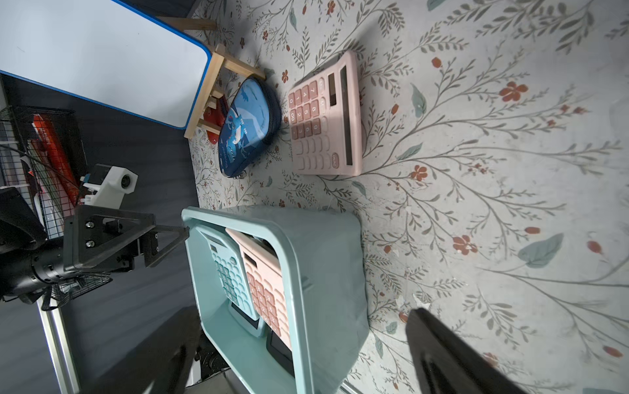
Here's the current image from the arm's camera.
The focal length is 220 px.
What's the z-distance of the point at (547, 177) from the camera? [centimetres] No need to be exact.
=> It's roughly 18 cm from the lens.
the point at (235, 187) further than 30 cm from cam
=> yes
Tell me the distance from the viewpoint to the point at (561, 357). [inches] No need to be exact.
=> I'd estimate 8 in.
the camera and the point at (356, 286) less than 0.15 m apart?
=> no
